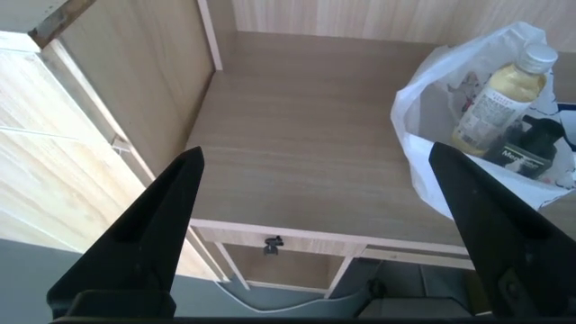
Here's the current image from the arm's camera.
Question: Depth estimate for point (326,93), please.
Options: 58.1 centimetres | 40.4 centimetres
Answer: 58.1 centimetres

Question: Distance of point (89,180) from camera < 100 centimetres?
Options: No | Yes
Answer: Yes

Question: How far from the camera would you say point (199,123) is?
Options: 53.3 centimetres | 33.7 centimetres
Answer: 53.3 centimetres

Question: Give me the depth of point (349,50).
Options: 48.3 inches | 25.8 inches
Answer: 25.8 inches

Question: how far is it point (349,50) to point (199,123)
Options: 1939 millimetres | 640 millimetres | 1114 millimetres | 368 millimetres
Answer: 368 millimetres

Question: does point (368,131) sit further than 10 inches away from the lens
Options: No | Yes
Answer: Yes

